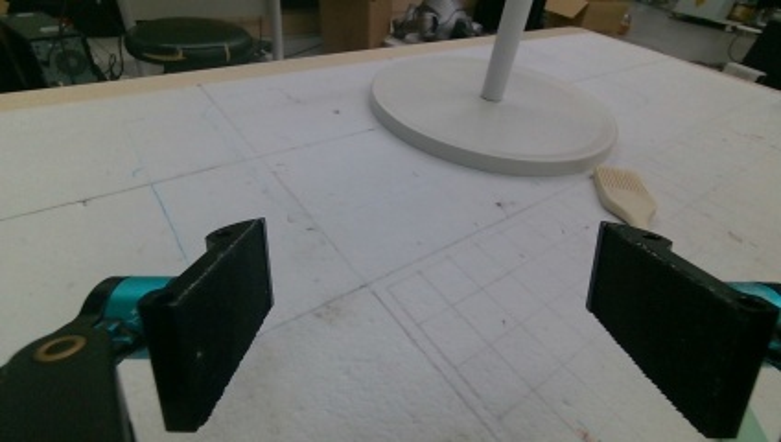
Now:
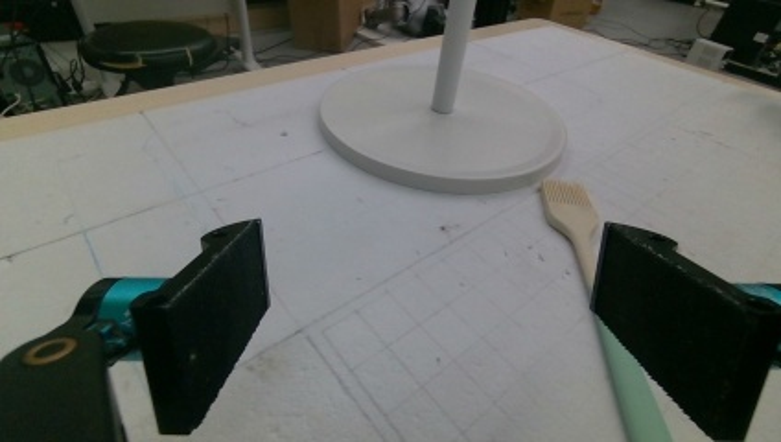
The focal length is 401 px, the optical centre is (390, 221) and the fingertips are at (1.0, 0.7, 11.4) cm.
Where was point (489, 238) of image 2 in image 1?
[545, 216]
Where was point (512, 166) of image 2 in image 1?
[565, 152]
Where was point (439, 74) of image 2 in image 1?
[491, 66]
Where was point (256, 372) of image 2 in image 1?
[325, 319]
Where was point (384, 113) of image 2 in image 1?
[434, 98]
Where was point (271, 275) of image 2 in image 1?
[331, 235]
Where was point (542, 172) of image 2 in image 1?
[594, 160]
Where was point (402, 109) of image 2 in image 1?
[452, 95]
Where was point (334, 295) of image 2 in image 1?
[396, 256]
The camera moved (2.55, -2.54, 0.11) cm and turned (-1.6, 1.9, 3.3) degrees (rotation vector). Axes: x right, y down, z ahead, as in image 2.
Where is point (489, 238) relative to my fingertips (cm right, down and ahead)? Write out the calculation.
Same point in image 1: (545, 216)
Lens distortion: small
With the camera's turn undone = (545, 216) rotated by (1.6, -1.9, -3.3) degrees = (529, 196)
Shift in y = 196 - 238 = -42 px
Pixels from centre = 196 - 221 = -25 px
Depth = (focal length * move down - pixels from centre * move ahead) / shift = (401 * (-2.54) - (-25) * 0.11) / (-42) = (-1018.54 - (-2.75)) / (-42) = -1015.79 / (-42) = 24.2 cm
Right of the camera = (x - centre x) * depth / focal length = (489 - 390) * 24.2 / 401 = 6.0 cm
Down from the camera = (y - centre y) * depth / focal length = (238 - 221) * 24.2 / 401 = 1.0 cm
From the fingertips = (right, down, depth) - fingertips = (6.0, 1.0, 24.2) - (1.0, 0.7, 11.4) = (5.0, 0.3, 12.8) cm
Is that point where the fingertips would close? no
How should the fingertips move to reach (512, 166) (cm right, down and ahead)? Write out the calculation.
Same point in image 1: (565, 152)
Lens distortion: small
With the camera's turn undone = (565, 152) rotated by (1.6, -1.9, -3.3) degrees = (546, 132)
Shift in x = 546 - 512 = 34 px
Pixels from centre = 546 - 390 = 156 px
Depth = (focal length * move right - pixels from centre * move ahead) / shift = (401 * 2.55 - 156 * 0.11) / 34 = (1022.55 - 17.16) / 34 = 1005.39 / 34 = 29.6 cm
Right of the camera = (x - centre x) * depth / focal length = (512 - 390) * 29.6 / 401 = 9.0 cm
Down from the camera = (y - centre y) * depth / focal length = (166 - 221) * 29.6 / 401 = -4.1 cm
From the fingertips = (right, down, depth) - fingertips = (9.0, -4.1, 29.6) - (1.0, 0.7, 11.4) = (8.0, -4.8, 18.2) cm
Is that point where the fingertips would close? no
